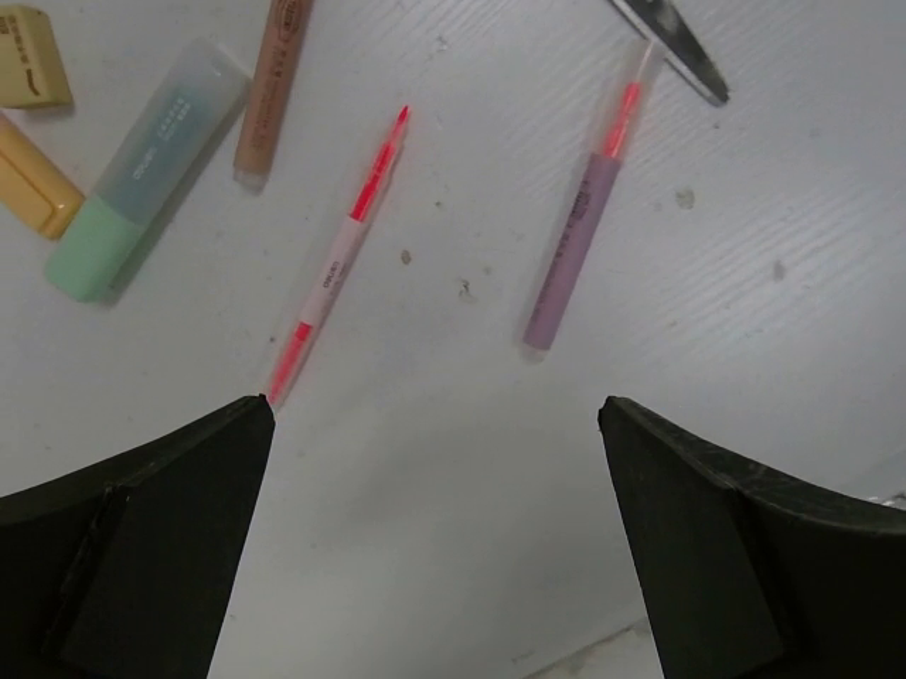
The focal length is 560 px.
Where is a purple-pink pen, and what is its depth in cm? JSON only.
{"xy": [643, 67], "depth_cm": 19.0}
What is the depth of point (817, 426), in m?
0.226
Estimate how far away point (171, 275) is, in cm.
23.5
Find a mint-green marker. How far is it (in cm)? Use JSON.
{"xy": [203, 88], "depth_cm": 20.0}
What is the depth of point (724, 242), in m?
0.207
